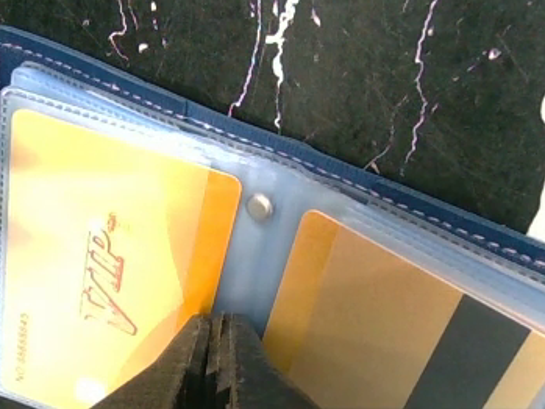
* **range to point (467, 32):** 110 mm.
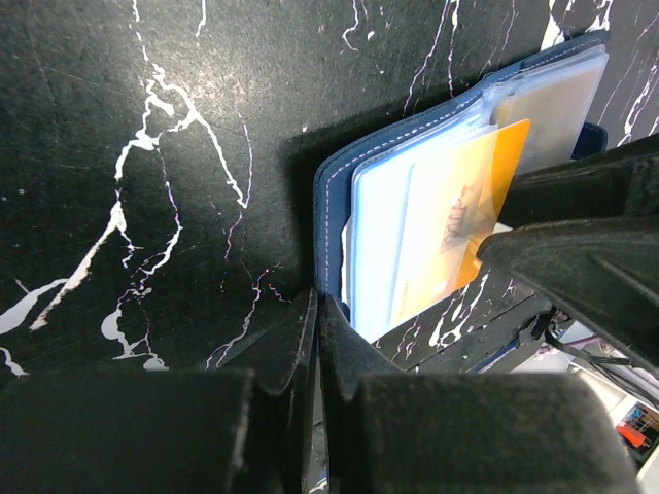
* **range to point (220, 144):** 97 mm.
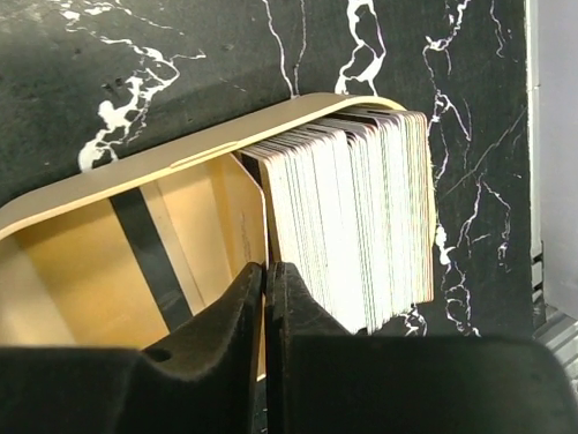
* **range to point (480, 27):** 247 mm.
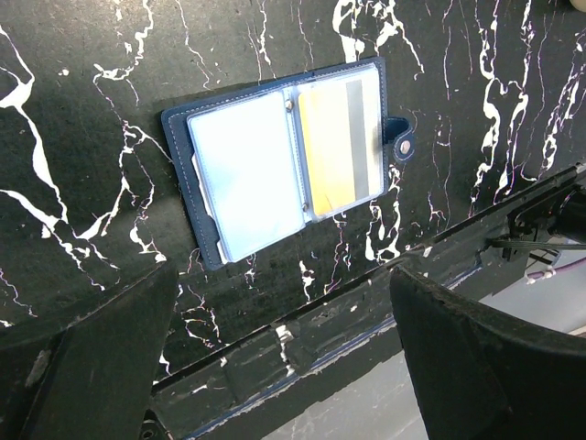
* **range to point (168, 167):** 208 mm.
